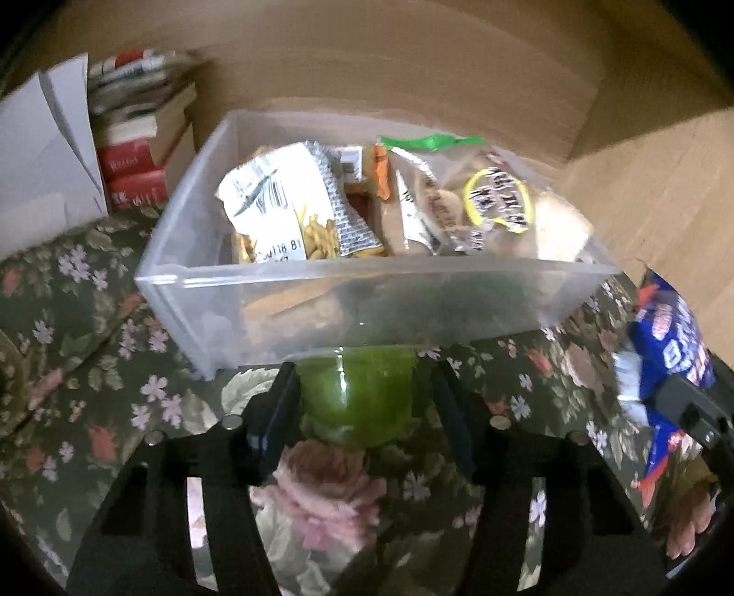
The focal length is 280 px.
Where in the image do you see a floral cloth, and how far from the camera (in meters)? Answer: (321, 495), 0.097 meters
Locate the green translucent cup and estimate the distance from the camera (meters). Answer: (362, 404), 0.097 meters
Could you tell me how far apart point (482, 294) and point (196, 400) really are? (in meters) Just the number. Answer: 0.140
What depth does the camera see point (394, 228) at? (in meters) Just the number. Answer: 0.143
